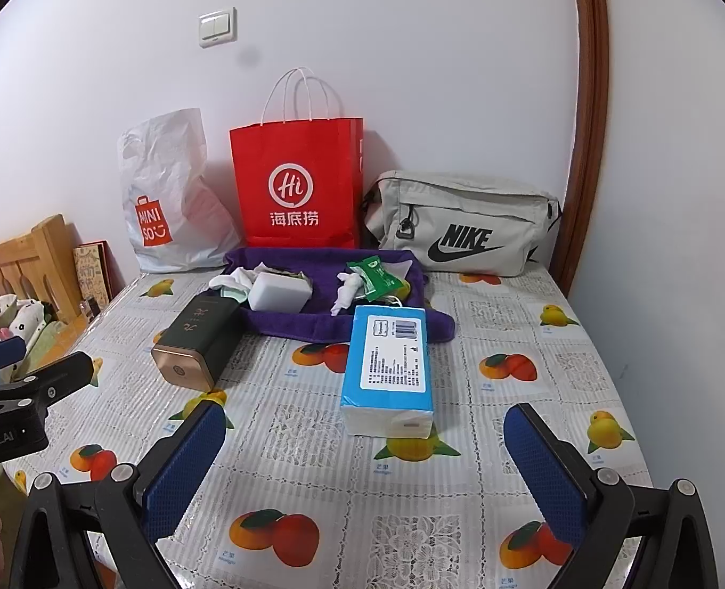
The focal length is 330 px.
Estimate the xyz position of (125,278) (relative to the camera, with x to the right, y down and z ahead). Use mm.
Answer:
(-739, -60, 834)

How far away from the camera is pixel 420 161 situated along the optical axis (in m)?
0.640

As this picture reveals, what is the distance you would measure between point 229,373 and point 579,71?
879mm

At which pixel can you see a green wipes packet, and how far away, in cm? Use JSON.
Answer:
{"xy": [377, 278], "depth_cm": 48.1}

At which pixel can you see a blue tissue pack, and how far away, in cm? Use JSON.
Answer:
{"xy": [390, 367], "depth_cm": 32.6}

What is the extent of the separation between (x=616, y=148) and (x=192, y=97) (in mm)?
909

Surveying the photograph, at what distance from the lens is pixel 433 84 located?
550 millimetres

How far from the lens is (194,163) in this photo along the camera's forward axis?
504mm

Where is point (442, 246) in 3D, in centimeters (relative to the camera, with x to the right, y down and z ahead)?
(14.3, -8.6, 57.2)

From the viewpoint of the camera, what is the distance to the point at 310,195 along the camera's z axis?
56.7 cm

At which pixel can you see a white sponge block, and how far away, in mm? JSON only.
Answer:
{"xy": [279, 292], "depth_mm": 439}

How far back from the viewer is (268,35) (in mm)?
502

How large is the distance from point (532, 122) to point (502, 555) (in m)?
0.741

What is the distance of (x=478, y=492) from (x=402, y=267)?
34.3 cm

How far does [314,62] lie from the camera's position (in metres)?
0.536

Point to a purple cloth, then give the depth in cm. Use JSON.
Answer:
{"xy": [304, 322], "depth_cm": 43.1}

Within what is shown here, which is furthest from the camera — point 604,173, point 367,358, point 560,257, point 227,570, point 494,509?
point 560,257

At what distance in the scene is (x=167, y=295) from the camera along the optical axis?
0.545 metres

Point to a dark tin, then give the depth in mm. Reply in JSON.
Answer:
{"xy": [196, 341], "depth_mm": 351}

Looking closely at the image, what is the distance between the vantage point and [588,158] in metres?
0.547

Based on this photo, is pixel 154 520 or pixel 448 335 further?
pixel 448 335
